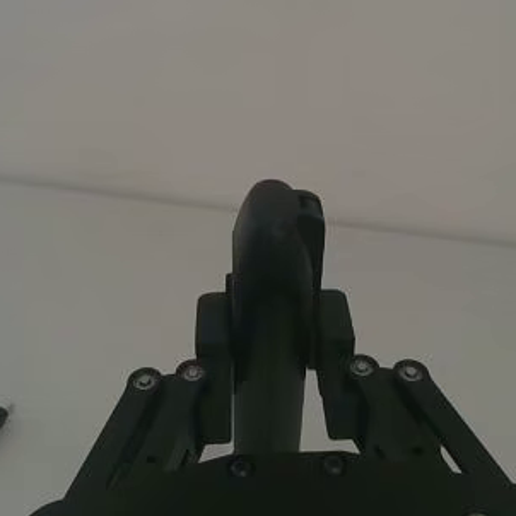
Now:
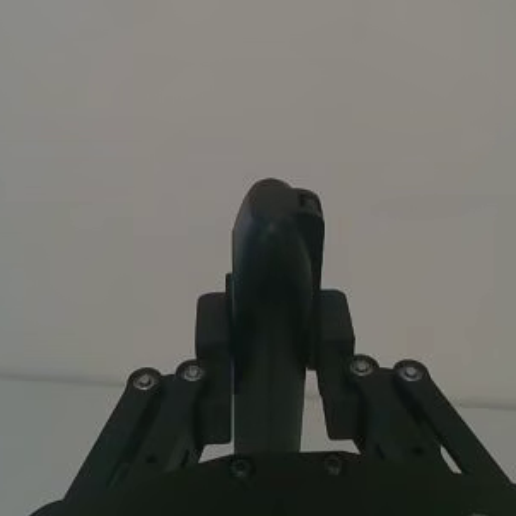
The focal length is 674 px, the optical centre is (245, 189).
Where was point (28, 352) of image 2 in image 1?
out of view
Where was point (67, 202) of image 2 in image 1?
out of view
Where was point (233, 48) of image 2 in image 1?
out of view
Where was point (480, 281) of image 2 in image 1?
[357, 87]
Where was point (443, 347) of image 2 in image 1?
[304, 156]
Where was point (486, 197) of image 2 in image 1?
out of view
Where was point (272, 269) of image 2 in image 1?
moved
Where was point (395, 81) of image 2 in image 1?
out of view
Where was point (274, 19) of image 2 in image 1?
out of view
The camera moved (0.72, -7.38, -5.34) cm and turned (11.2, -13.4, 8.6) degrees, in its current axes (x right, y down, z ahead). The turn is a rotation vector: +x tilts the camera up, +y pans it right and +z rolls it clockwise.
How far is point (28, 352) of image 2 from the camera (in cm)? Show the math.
Match in image 1: out of view, so can't triangulate
Estimated depth ≈ 73.3 cm
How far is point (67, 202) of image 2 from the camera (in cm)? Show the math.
Match in image 1: out of view, so can't triangulate
Estimated depth ≈ 64.0 cm
